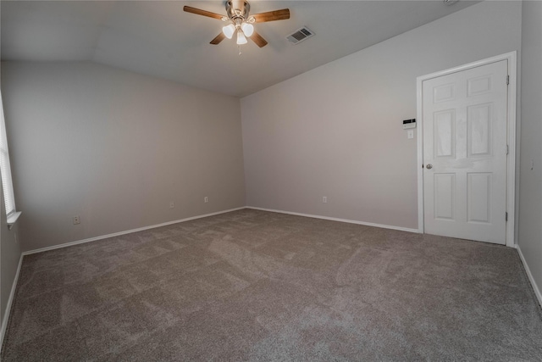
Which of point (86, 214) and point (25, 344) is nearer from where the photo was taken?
point (25, 344)

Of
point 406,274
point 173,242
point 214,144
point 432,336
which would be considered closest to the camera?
point 432,336

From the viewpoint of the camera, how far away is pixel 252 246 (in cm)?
310

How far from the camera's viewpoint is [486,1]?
8.50ft

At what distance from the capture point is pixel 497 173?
8.78 ft

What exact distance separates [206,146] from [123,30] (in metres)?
2.57

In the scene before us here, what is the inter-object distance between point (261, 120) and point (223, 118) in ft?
3.01

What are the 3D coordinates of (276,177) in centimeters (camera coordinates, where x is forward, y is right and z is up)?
(526, 13, 8)

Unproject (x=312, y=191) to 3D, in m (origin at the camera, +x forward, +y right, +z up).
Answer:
(4.57, 0.83, -0.20)

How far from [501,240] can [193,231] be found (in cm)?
420

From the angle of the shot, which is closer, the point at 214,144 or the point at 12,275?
the point at 12,275

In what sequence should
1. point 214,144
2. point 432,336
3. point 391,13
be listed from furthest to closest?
1. point 214,144
2. point 391,13
3. point 432,336

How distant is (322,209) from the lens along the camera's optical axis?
4.44 m

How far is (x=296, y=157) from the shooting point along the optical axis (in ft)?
15.8

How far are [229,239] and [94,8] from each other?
315cm

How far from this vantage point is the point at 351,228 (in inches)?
144

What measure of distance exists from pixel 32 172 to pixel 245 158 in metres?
3.83

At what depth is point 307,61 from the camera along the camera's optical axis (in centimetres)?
396

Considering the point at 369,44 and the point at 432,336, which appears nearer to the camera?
the point at 432,336

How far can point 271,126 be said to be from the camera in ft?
17.1

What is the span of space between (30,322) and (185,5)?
10.5 feet

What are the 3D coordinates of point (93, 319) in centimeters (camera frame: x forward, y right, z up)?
(171, -132, -102)

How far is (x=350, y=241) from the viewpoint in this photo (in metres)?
3.10
